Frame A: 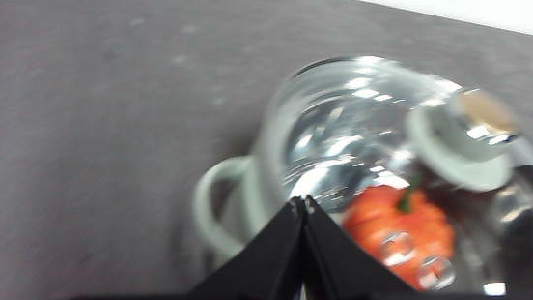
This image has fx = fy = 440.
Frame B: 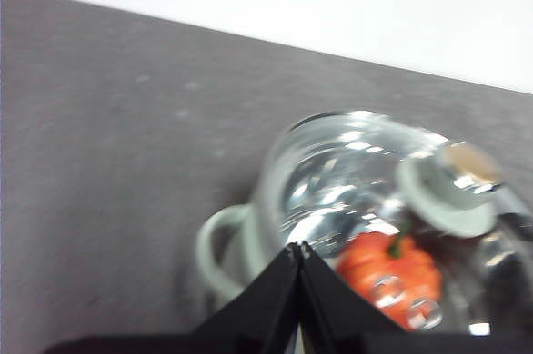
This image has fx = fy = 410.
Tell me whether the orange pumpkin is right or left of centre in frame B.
right
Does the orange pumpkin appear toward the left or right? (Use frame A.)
right
